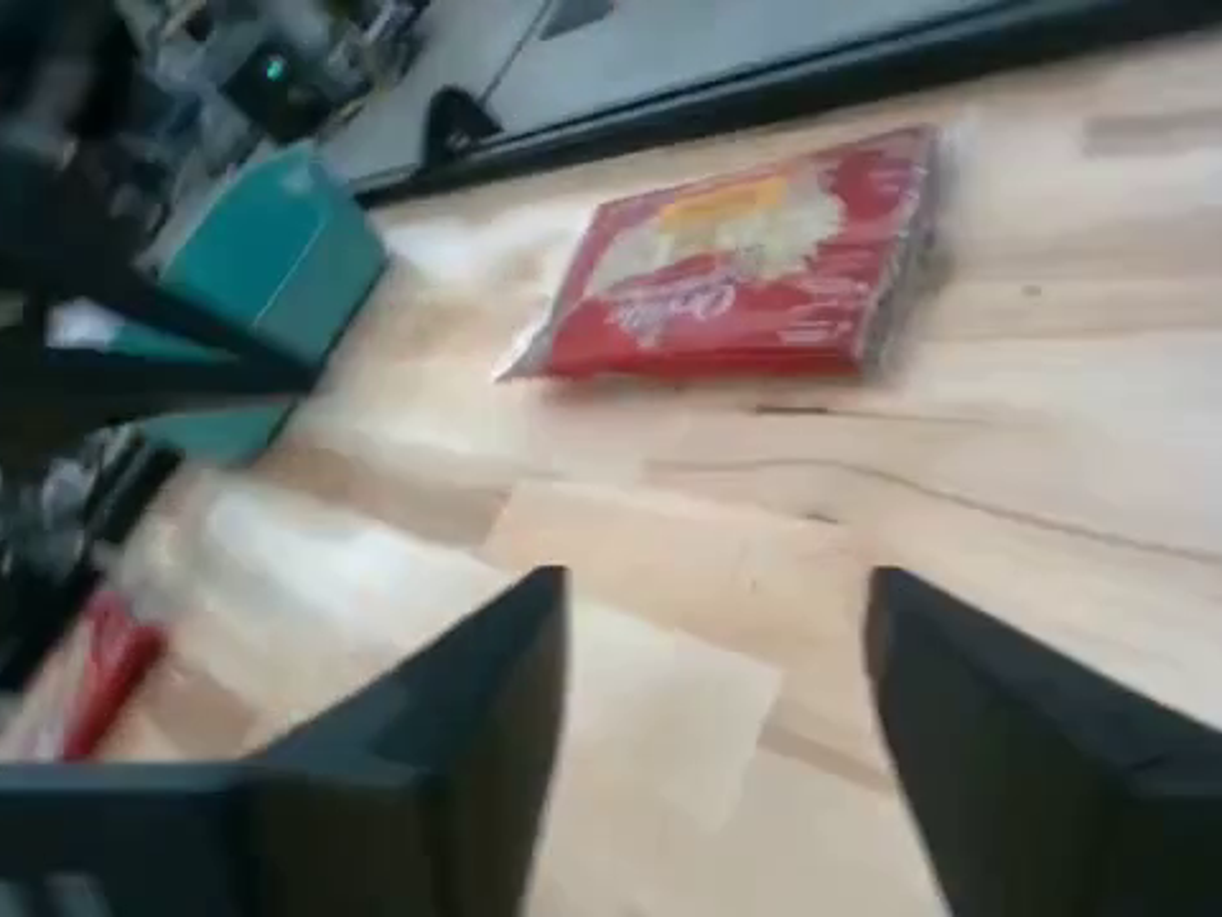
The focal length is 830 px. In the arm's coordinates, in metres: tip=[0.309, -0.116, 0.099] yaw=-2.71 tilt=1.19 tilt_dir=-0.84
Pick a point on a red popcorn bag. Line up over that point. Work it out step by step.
Red popcorn bag: pixel (744, 271)
Spot straight below the gripper: (996, 814)
Offset right in the picture ≈ -0.029 m
Offset up in the picture ≈ 0.190 m
Picture right, in the arm's axes = (cos(yaw), sin(yaw)) = (cos(-2.71), sin(-2.71)) = (-0.908, -0.418)
Picture up, in the arm's axes = (-sin(yaw), cos(yaw)) = (0.418, -0.908)
Move = offset right * picture right + offset up * picture up = -0.029 * (-0.908, -0.418) + 0.190 * (0.418, -0.908) = (0.106, -0.160) m
New position = tip + move = (0.309, -0.116) + (0.106, -0.160) = (0.415, -0.276) m
Length of the move = sqrt(0.106^2 + (-0.160)^2) = 0.192 m
Lined up already (within 0.02 m)? 0.192 >= 0.02, so no
